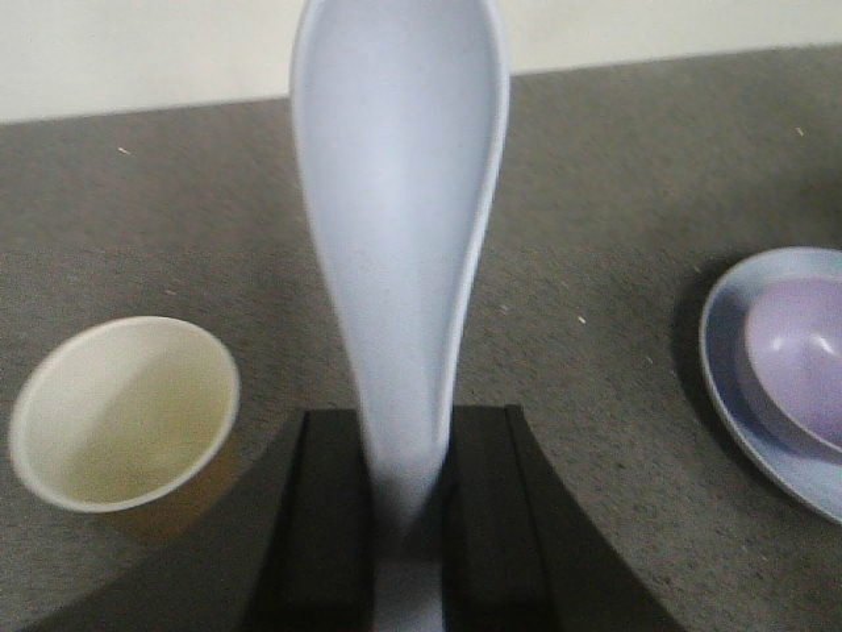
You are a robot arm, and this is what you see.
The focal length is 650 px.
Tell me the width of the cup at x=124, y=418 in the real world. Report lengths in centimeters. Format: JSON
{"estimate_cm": 9.4}
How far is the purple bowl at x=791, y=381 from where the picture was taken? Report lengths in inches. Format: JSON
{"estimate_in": 17.5}
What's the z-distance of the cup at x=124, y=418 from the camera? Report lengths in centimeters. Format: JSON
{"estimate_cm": 33.5}
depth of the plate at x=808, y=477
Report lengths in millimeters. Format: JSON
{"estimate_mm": 411}
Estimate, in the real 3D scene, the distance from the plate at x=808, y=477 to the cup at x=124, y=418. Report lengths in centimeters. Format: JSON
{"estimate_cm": 40.7}
